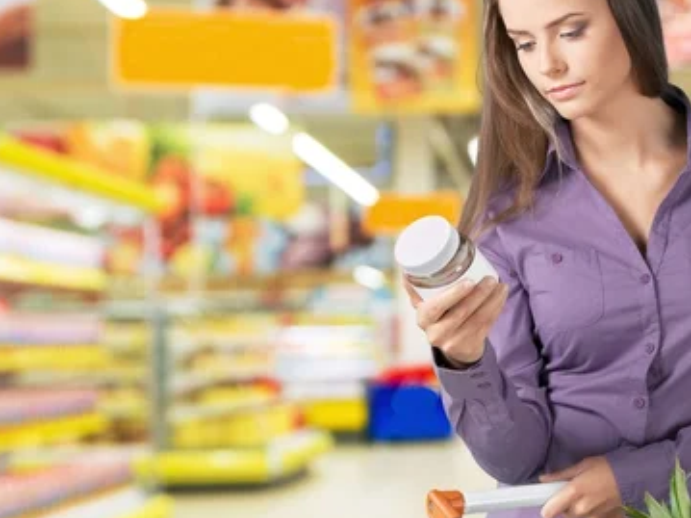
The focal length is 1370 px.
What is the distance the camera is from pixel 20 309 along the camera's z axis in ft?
25.4

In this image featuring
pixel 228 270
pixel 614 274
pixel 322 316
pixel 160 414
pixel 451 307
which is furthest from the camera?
pixel 322 316

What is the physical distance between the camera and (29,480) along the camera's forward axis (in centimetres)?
744

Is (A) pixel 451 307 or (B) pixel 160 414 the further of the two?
(B) pixel 160 414

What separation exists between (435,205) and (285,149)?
2.61 meters

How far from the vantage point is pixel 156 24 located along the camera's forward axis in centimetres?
673

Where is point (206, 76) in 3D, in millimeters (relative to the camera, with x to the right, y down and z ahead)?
(-674, -890, 6707)

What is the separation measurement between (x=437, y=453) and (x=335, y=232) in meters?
6.16

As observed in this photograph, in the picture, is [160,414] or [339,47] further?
[160,414]

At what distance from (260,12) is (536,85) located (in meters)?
5.95

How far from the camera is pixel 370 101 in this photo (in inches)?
329

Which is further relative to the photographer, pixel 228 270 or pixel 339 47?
pixel 228 270

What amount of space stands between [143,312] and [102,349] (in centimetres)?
220

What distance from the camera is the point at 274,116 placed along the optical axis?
1362 centimetres

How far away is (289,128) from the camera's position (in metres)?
16.6

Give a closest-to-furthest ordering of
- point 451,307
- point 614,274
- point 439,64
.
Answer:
point 451,307 → point 614,274 → point 439,64

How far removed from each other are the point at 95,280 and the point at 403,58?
95.6 inches

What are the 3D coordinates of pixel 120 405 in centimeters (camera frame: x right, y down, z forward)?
(-176, 114, 1071)

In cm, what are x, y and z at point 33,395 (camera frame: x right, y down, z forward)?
(-174, 76, 766)

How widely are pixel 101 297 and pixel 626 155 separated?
25.0 ft

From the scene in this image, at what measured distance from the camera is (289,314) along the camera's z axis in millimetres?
20377

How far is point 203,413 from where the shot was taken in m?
12.8

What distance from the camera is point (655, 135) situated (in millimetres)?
1673
